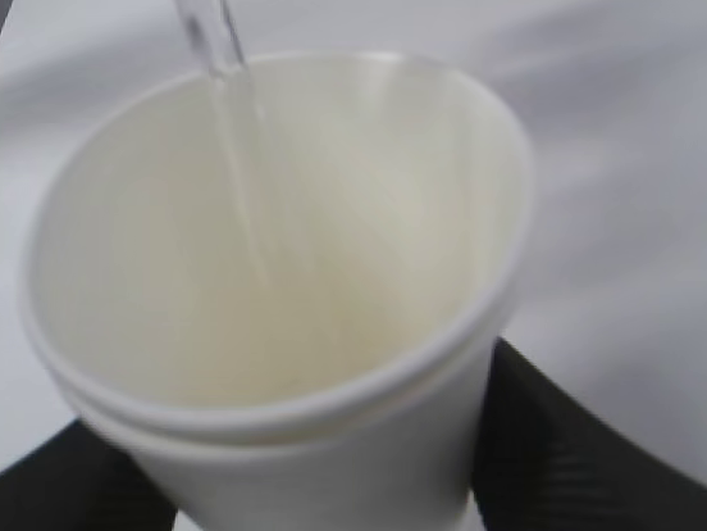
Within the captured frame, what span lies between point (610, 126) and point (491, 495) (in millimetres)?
207

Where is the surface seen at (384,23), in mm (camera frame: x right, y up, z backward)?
(18, 142, -367)

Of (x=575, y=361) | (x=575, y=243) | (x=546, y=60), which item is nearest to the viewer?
(x=575, y=361)

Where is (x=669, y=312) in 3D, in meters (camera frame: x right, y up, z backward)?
(0.104, -0.015, -0.213)

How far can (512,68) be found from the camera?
311mm

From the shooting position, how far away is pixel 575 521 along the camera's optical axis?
0.269 feet

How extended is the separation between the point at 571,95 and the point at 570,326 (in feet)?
0.401

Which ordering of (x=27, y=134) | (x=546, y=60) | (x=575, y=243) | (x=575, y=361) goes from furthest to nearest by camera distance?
(x=27, y=134) → (x=546, y=60) → (x=575, y=243) → (x=575, y=361)

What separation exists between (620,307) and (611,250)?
0.080 feet

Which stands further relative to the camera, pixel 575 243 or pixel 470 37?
pixel 470 37

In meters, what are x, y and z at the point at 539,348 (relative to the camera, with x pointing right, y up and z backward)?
(0.063, -0.028, -0.217)

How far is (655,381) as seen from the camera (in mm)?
201

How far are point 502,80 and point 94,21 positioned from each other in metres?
0.333

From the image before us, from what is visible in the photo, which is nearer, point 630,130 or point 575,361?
point 575,361

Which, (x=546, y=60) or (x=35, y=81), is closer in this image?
(x=546, y=60)

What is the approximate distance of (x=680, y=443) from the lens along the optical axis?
18.8cm

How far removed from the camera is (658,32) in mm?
297

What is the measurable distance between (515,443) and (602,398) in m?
0.117

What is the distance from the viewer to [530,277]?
235mm

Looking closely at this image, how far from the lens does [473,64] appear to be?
32.1cm

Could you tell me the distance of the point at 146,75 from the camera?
1.324 ft

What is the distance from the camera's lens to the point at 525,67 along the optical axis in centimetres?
30.8

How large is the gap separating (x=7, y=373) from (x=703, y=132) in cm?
30.9
